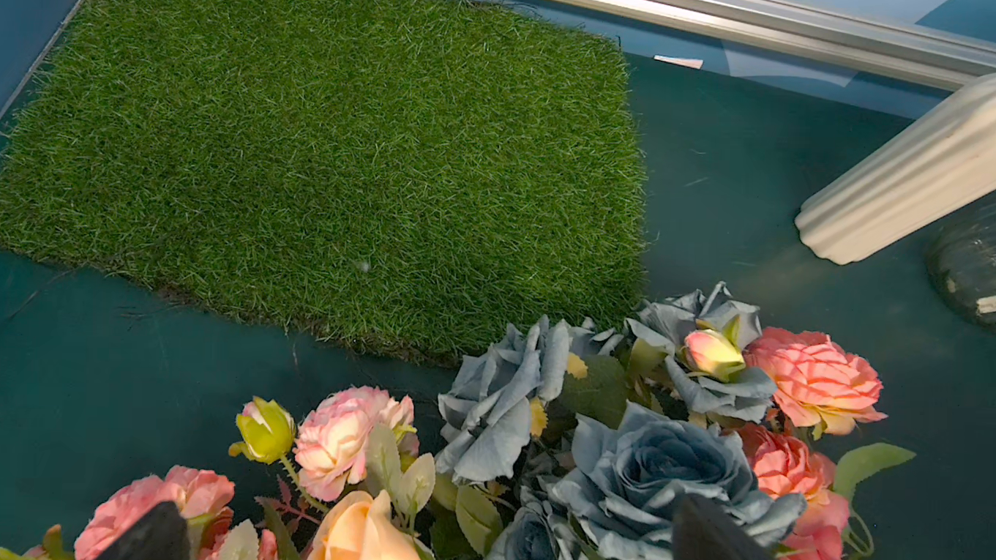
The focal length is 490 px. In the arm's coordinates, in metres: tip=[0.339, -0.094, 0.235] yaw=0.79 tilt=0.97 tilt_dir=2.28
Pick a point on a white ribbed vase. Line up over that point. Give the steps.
White ribbed vase: at (858, 212)
Spot straight below the gripper: (388, 512)
Error right in the picture ≈ 0.336 m
Error up in the picture ≈ 0.178 m
Picture right, in the arm's axes = (cos(yaw), sin(yaw)) = (cos(0.79), sin(0.79)) = (0.704, 0.710)
Picture up, in the arm's axes = (-sin(yaw), cos(yaw)) = (-0.710, 0.704)
Move = error right · picture right + error up · picture up = 0.336 · (0.704, 0.710) + 0.178 · (-0.710, 0.704) = (0.110, 0.364) m
Goal = tip + move = (0.339, -0.094) + (0.110, 0.364) = (0.449, 0.270) m
Length of the move = √(0.110² + 0.364²) = 0.380 m
Lined up to begin with (within 0.02 m)? 0.380 ≥ 0.02, so no
